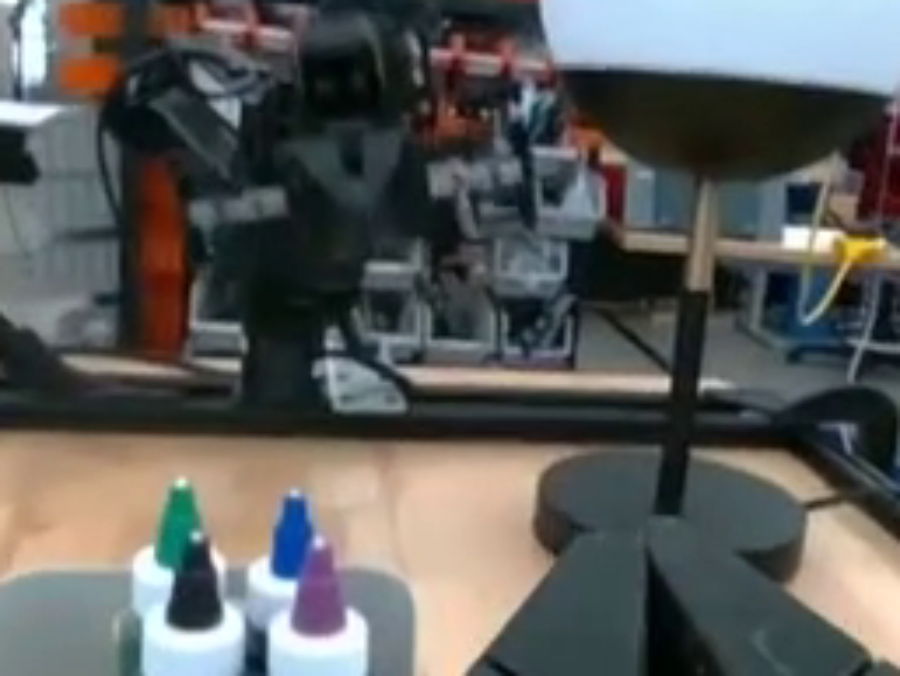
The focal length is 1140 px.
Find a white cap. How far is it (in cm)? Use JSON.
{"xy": [316, 663], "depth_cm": 30.3}
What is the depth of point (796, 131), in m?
0.546
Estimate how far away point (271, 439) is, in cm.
74.4
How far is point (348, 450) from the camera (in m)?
0.737
